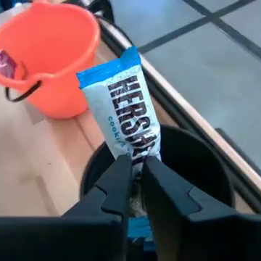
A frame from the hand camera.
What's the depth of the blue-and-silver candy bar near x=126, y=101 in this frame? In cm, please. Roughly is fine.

10 centimeters

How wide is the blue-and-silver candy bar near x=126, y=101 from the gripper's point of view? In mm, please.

25 millimeters

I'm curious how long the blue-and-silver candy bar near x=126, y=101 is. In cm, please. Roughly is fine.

4 centimeters

